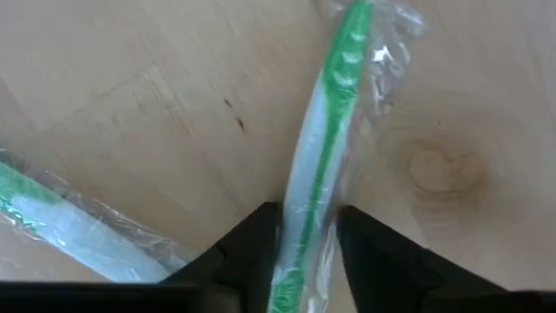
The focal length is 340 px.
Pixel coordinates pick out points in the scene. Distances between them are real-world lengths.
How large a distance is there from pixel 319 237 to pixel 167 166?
0.149 ft

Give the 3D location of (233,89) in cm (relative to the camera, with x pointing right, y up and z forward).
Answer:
(-1.1, 1.7, 8.4)

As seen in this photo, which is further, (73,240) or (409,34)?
(73,240)

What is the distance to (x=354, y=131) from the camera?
83 mm

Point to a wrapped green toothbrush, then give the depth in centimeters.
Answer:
[328,113], 8.1 centimeters

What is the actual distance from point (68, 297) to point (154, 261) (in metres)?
0.069

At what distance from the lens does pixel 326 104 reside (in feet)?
0.265

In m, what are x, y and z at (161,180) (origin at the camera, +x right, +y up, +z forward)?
(-0.032, -0.007, 0.094)

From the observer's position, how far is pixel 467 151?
85 millimetres

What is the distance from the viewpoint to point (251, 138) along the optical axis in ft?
0.289

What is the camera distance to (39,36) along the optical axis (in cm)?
8.4

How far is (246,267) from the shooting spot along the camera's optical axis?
0.064 meters

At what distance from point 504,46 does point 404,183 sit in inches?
1.54

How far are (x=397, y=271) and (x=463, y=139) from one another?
0.039 m

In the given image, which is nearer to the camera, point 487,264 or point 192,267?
point 192,267

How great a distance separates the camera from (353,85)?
0.257ft

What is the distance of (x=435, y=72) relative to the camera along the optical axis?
0.080 meters
